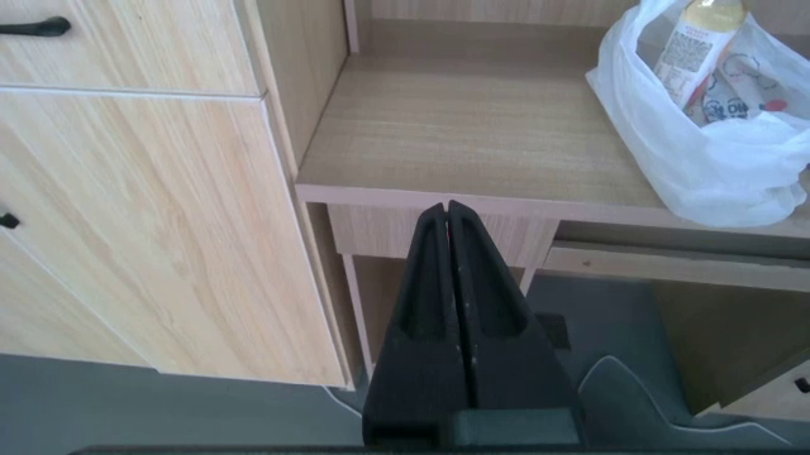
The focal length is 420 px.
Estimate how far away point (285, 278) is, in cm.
63.5
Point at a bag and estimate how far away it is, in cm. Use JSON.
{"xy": [722, 166], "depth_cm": 41.3}
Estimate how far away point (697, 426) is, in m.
1.037
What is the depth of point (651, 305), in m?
1.230
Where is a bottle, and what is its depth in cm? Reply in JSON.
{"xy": [687, 62], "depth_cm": 53.2}
